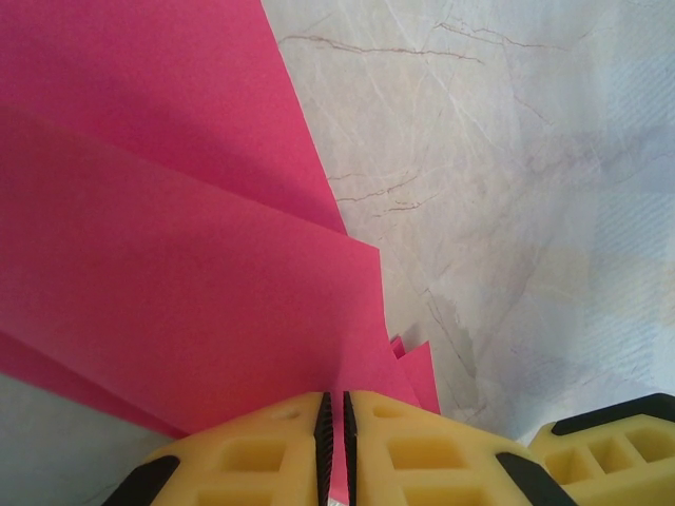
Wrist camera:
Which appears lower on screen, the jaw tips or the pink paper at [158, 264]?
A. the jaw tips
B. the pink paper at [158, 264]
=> A
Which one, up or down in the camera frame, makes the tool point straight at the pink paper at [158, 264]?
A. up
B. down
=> A
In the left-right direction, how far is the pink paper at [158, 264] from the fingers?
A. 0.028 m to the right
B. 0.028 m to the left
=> B
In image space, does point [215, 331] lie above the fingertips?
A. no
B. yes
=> B
